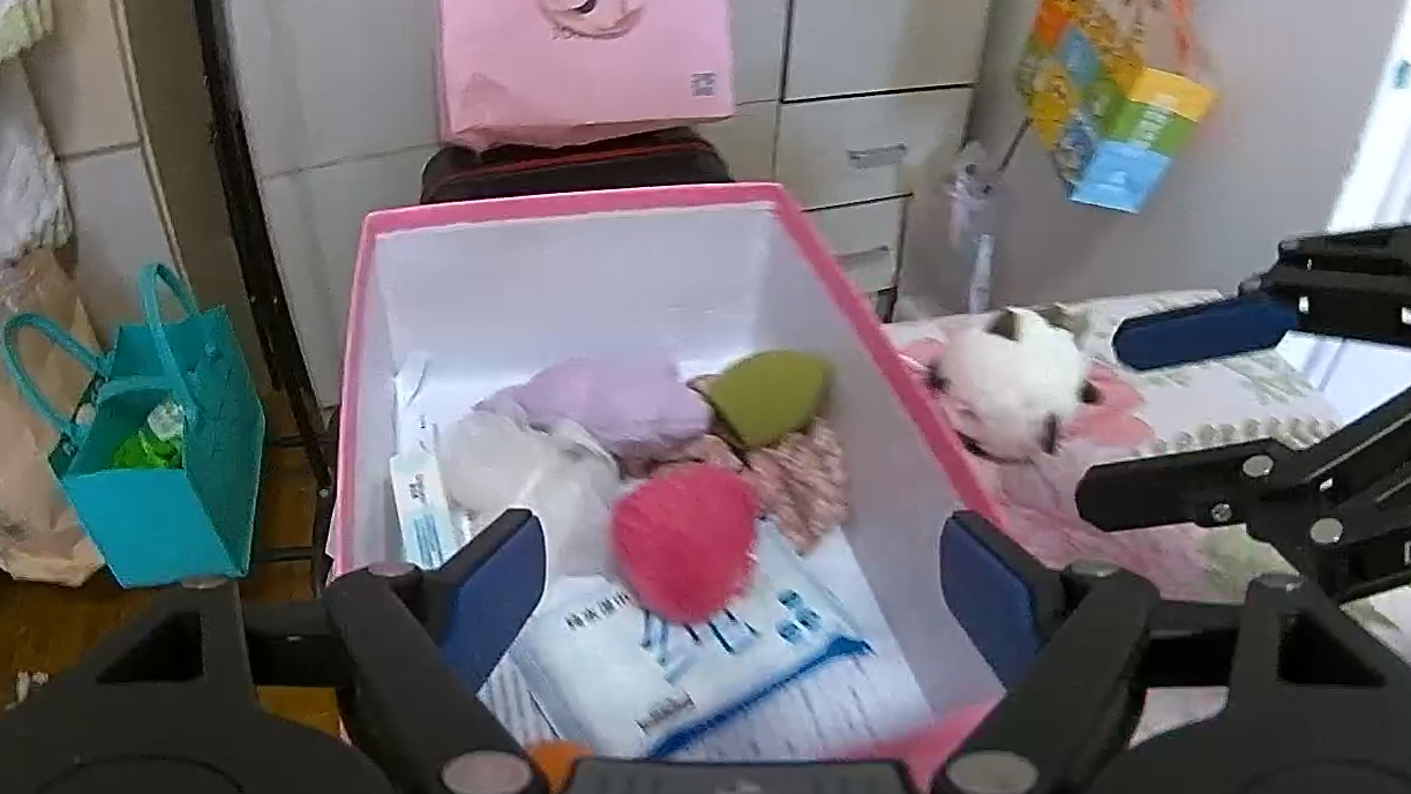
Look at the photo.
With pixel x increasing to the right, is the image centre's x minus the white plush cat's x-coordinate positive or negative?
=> negative
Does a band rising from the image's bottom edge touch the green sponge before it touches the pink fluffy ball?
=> no
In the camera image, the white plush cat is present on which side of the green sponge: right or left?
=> right
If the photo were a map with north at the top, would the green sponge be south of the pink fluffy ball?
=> no
